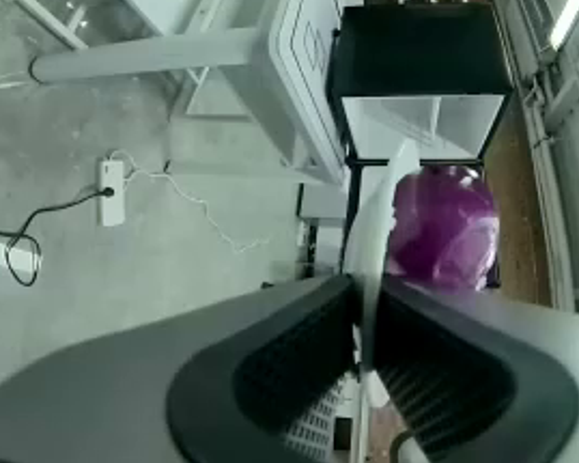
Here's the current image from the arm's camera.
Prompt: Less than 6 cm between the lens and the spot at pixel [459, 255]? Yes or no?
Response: No.

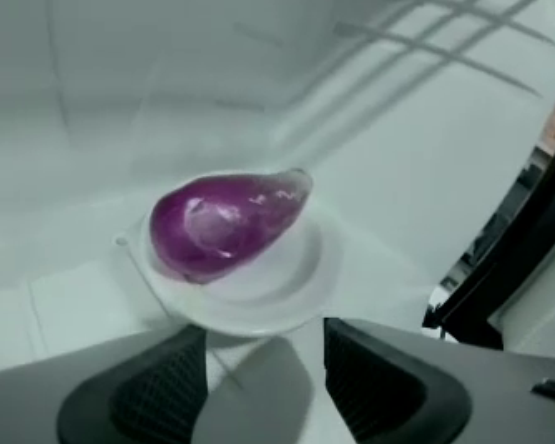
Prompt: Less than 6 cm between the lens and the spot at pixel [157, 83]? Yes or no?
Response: No.

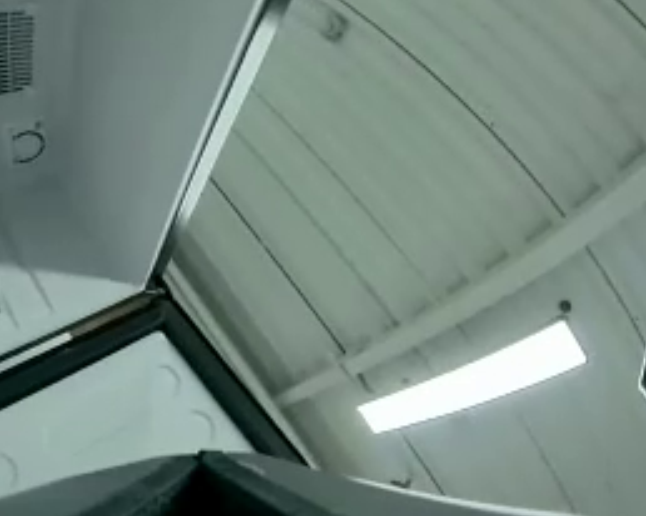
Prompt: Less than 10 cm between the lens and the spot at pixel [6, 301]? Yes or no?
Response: No.

